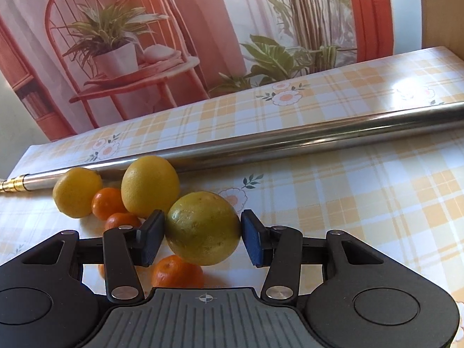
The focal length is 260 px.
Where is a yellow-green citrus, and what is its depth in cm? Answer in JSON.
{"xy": [202, 229], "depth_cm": 12.5}
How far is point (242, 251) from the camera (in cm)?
19.4
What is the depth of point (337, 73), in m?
0.325
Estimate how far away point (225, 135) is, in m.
0.308
